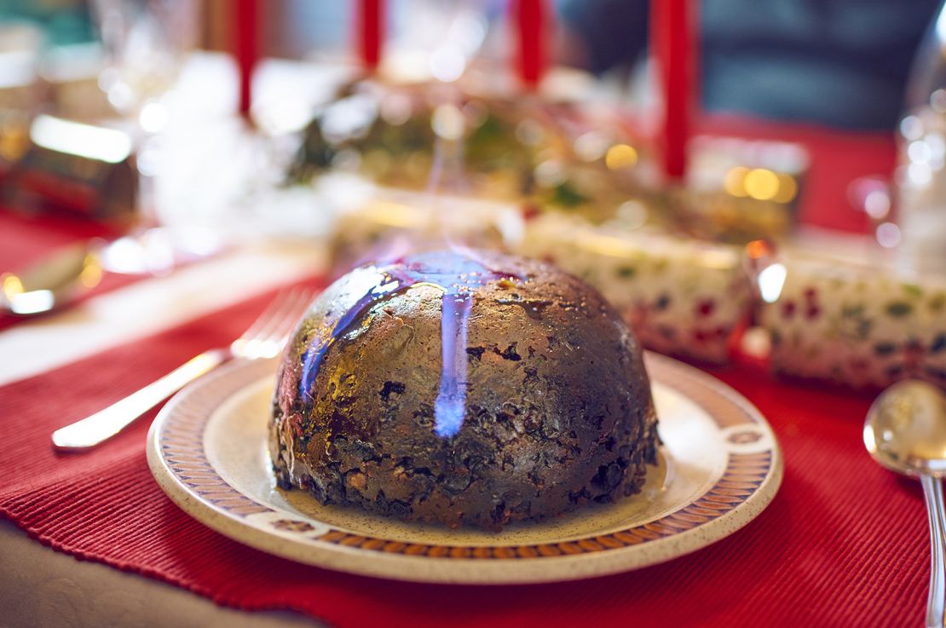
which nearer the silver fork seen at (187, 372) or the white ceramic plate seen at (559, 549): the white ceramic plate
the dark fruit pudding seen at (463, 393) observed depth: 47.9 cm
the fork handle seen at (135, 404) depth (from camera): 58.1 cm
